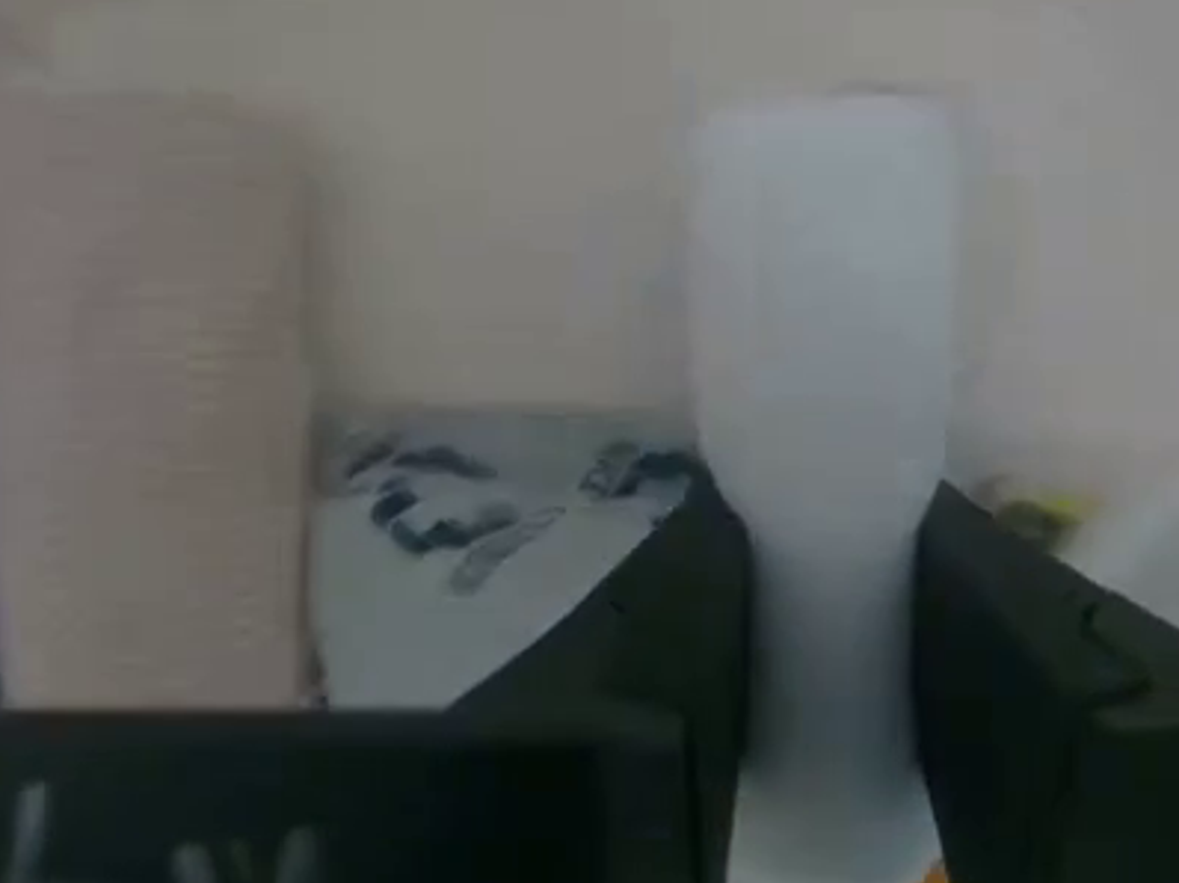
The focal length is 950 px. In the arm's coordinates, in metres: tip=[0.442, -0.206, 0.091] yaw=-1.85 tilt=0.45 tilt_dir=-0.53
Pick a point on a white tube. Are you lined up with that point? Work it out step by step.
White tube: pixel (819, 407)
Going straight down, the gripper lands at: (795, 535)
Gap right in the image ~ -0.003 m
Gap up in the image ~ 0.014 m
Image right, in the arm's axes = (cos(yaw), sin(yaw)) = (cos(-1.85), sin(-1.85)) = (-0.276, -0.961)
Image up, in the arm's axes = (-sin(yaw), cos(yaw)) = (0.961, -0.276)
Move = gap right * image right + gap up * image up = -0.003 * (-0.276, -0.961) + 0.014 * (0.961, -0.276) = (0.014, -0.001) m
New position = tip + move = (0.442, -0.206) + (0.014, -0.001) = (0.456, -0.207) m
Length of the move = sqrt(0.014**2 + (-0.001)**2) = 0.014 m
Lined up (within 0.02 m)? 0.014 < 0.02, so yes
